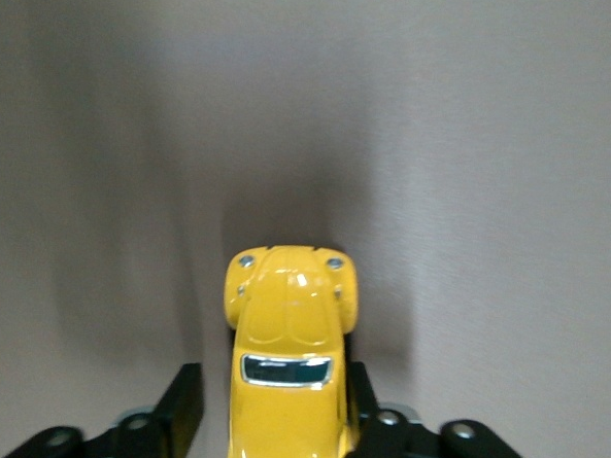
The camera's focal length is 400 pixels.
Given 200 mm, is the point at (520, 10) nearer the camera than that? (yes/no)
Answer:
yes
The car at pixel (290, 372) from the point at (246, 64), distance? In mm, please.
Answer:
109 mm
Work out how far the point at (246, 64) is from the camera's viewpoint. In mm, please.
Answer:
148 mm
